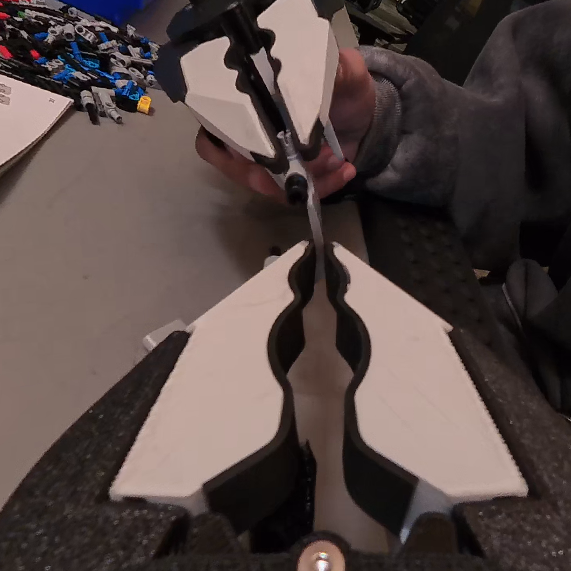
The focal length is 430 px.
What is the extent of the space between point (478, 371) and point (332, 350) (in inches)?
6.99

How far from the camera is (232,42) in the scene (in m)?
0.19

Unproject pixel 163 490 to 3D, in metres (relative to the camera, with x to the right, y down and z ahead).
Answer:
(-0.017, 0.030, 0.066)

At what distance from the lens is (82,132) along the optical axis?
31.0 cm

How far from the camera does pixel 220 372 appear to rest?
8.6cm

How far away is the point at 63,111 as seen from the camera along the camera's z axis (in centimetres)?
31.1

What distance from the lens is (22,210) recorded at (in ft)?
0.80

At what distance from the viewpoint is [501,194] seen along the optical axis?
1.202ft

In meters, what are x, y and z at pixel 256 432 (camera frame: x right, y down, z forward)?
(-0.004, 0.025, 0.073)

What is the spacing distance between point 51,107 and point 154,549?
320mm

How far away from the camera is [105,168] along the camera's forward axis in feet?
0.96

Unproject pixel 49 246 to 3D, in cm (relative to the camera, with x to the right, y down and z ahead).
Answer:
(-11.7, -1.9, 23.5)

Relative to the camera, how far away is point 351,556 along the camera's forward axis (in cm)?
5.2

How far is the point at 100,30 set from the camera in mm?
395
